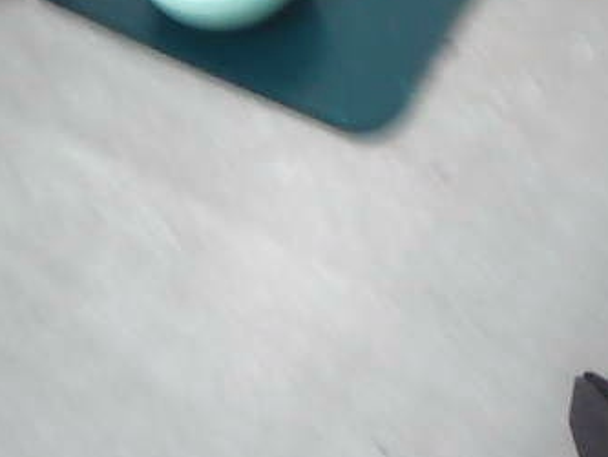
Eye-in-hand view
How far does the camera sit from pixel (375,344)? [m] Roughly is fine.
It's 0.42 meters away.
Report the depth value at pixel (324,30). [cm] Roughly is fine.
Approximately 50 centimeters.
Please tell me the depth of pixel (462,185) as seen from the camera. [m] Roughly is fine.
Depth: 0.45 meters.
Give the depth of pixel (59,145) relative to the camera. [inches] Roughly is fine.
Close to 19 inches.
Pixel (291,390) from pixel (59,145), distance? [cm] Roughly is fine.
About 20 centimeters, straight-line.
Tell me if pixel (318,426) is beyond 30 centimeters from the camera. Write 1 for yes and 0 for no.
1
